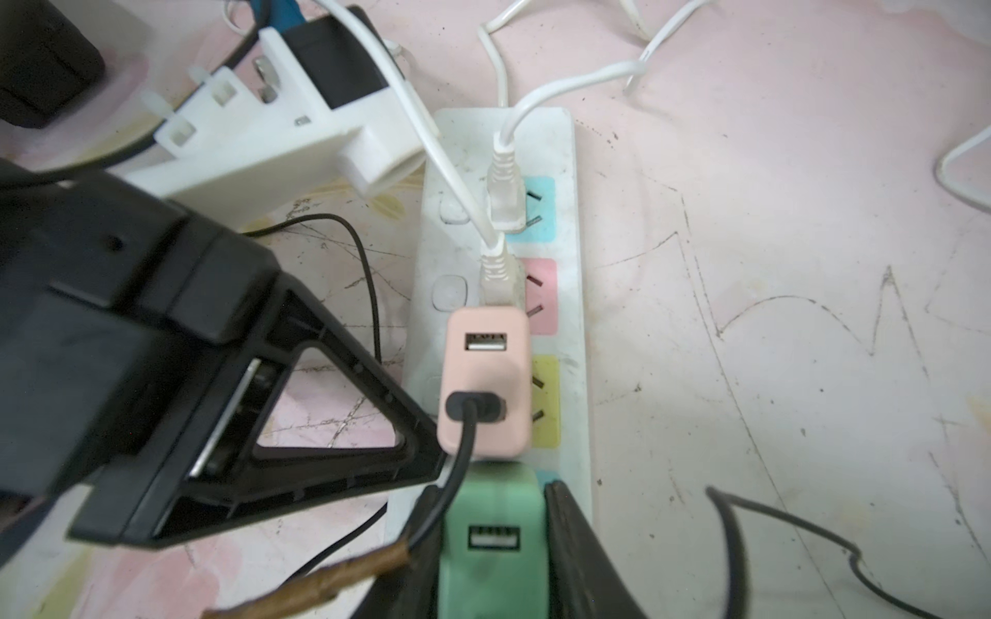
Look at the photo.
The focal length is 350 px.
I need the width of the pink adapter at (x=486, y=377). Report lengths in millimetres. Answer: 26
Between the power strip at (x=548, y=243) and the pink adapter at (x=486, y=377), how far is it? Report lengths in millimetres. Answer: 85
